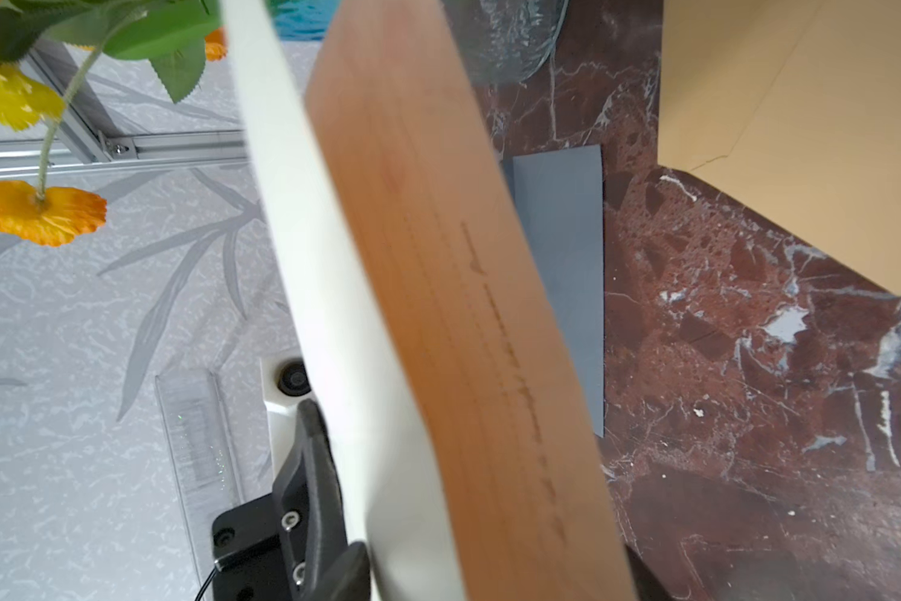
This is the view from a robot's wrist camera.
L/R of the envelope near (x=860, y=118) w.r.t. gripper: right
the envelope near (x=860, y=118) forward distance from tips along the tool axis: 5 in
